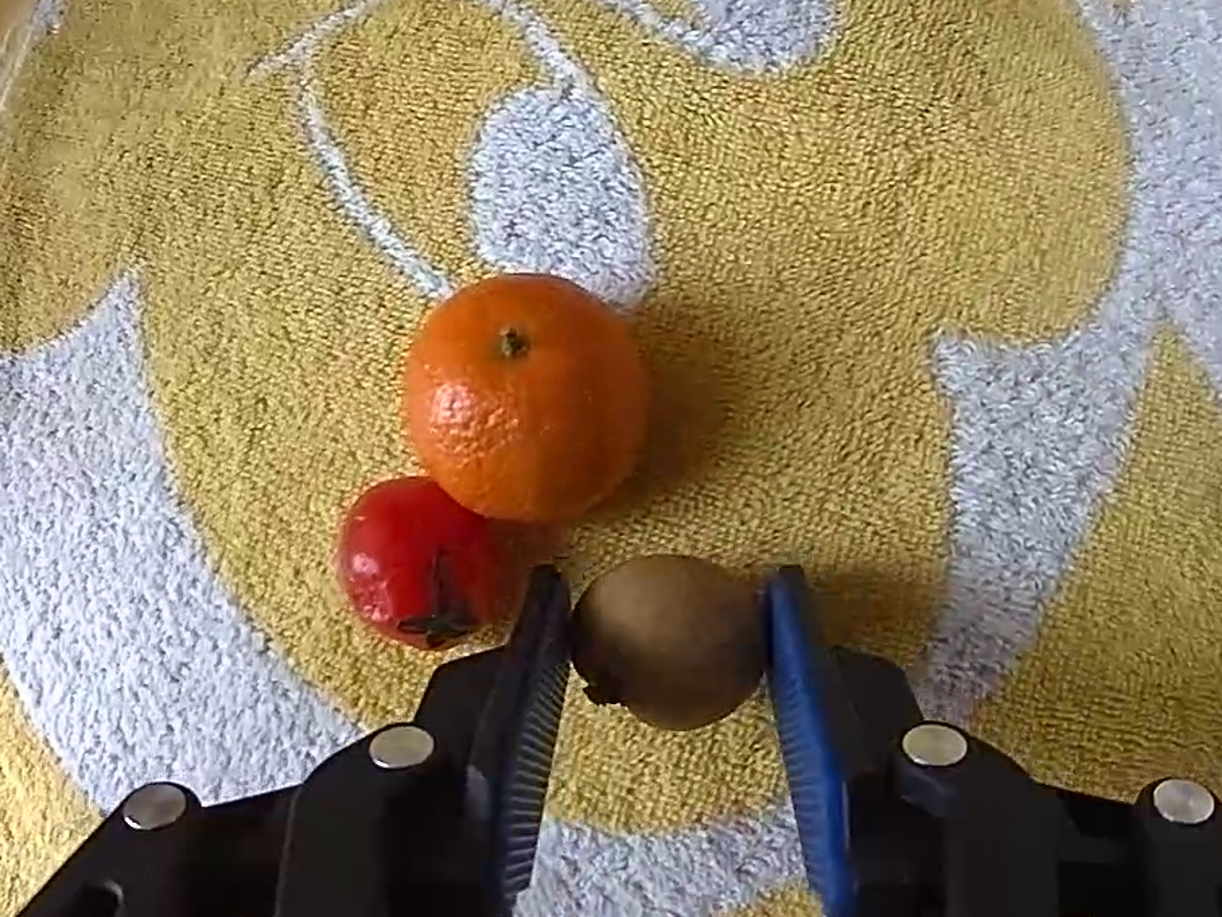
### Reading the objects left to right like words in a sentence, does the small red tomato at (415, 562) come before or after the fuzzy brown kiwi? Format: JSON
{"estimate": "before"}

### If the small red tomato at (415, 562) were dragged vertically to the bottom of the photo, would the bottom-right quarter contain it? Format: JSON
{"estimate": "no"}

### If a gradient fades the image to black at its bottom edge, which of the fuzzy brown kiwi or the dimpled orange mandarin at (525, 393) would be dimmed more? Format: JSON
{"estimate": "the fuzzy brown kiwi"}

